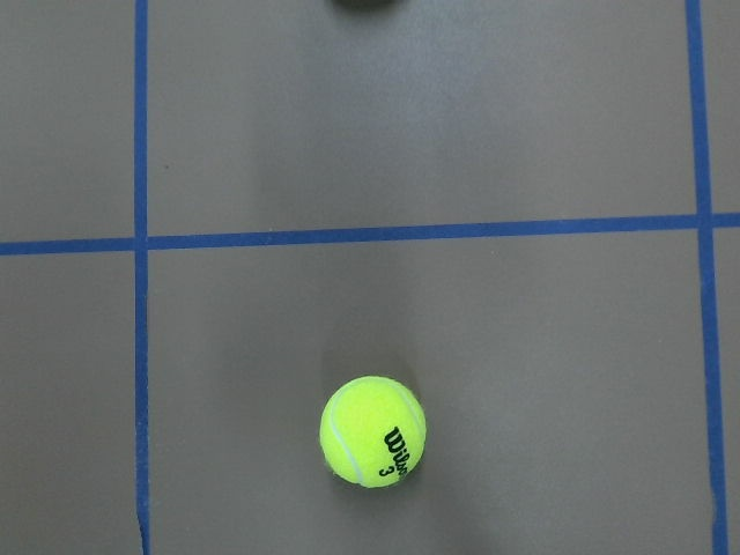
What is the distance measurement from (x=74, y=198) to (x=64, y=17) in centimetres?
14.3

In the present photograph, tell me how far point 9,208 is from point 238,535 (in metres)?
0.307

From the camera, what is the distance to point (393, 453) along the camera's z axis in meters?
0.319

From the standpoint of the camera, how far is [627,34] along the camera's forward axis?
14.70 inches

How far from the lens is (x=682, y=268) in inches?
14.42

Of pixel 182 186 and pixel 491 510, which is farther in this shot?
pixel 182 186

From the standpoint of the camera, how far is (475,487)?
0.376m

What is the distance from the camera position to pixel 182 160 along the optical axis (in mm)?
403

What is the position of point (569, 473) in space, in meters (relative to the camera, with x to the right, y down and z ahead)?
(0.139, 0.138, 0.370)

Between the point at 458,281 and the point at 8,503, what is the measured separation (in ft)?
1.260

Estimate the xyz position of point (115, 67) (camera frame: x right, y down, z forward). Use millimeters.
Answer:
(-197, -161, 411)

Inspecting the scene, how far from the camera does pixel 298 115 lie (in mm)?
395

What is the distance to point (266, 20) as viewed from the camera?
40.0 centimetres

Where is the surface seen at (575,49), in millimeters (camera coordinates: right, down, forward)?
(145, -160, 377)

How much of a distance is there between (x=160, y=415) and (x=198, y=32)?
0.291m

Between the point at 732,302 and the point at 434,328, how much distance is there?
0.667 feet

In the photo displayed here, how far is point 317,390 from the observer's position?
38.9cm

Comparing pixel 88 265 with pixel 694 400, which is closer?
pixel 694 400

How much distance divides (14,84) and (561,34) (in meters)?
0.419

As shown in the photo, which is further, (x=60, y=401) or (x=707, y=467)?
(x=60, y=401)

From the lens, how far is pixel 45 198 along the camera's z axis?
0.413 meters
